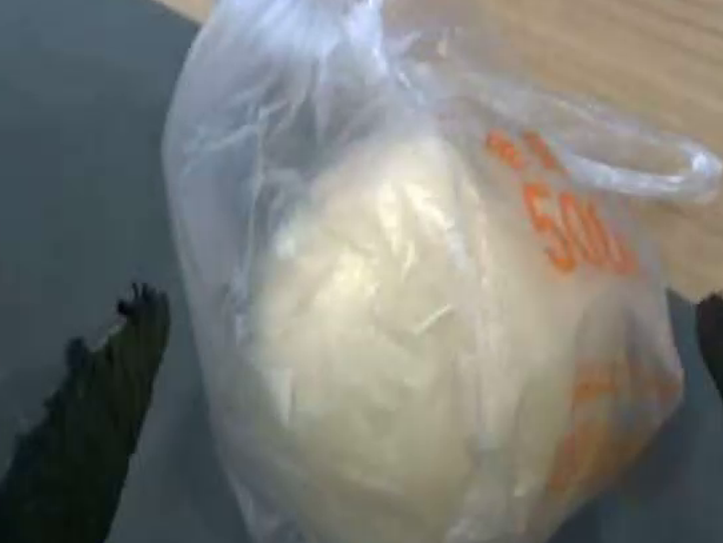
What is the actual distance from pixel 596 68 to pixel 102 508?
187mm

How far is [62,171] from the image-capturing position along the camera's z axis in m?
0.199

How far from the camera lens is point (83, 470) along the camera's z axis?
0.095m

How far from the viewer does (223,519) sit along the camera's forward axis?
0.143m

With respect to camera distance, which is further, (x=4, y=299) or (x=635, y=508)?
(x=4, y=299)

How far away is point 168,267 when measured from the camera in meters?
0.179

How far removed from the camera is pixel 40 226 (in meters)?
0.188

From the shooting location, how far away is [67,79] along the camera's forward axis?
0.221 m

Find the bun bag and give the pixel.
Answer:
(411, 368)

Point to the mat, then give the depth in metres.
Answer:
(50, 102), 0.215 metres

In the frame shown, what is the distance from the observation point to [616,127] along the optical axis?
0.198m

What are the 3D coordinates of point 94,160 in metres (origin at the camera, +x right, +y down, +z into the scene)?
(-0.080, -0.025, 0.201)

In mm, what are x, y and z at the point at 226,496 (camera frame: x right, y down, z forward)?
(-30, 38, 146)

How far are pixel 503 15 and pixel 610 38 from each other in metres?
0.038

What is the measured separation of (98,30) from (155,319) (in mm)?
142

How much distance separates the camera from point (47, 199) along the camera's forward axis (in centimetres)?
19.3

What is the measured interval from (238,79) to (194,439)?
0.063 metres
